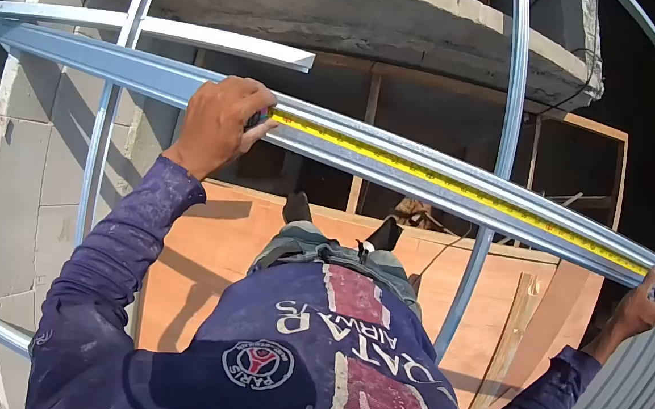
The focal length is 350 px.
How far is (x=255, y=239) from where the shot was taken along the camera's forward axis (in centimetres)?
146.8

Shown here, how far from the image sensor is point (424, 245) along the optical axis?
4.633 ft

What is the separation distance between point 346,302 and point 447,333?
26.07 inches

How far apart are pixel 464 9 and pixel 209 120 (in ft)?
2.777

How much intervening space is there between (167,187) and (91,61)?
0.455m

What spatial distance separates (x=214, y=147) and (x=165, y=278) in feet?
4.589

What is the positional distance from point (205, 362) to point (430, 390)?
19.5 centimetres

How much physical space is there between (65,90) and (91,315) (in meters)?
0.996

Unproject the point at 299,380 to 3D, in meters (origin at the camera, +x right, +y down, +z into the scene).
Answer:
(-0.014, 0.116, 0.207)

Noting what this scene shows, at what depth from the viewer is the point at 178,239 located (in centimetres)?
150.9

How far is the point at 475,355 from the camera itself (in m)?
1.389

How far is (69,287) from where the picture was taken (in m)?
0.287

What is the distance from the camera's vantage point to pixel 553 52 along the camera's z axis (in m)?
0.908

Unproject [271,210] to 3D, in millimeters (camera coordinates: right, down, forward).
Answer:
(-241, 26, 1500)

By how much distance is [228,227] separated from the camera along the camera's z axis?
4.899ft

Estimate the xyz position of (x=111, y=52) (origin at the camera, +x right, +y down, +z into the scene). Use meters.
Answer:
(-0.426, -0.296, 0.546)

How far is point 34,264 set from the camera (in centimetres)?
88.5

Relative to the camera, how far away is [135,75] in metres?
0.553
